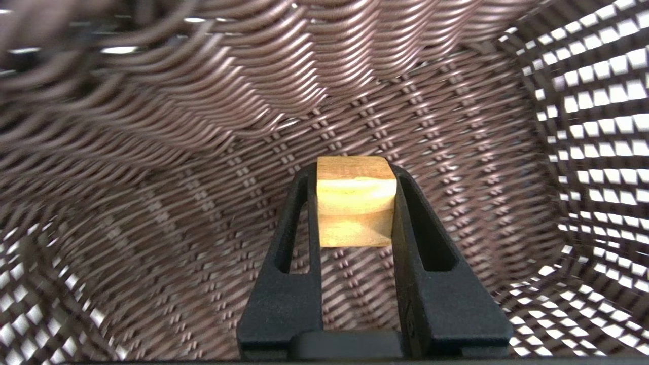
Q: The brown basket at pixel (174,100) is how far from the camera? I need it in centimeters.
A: About 9.9 centimeters.
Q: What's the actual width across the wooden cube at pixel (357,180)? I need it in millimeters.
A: Roughly 25 millimeters.
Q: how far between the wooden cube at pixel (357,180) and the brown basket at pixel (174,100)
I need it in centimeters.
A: roughly 6.1 centimeters
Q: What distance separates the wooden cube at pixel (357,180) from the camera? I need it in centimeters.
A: About 10.3 centimeters.
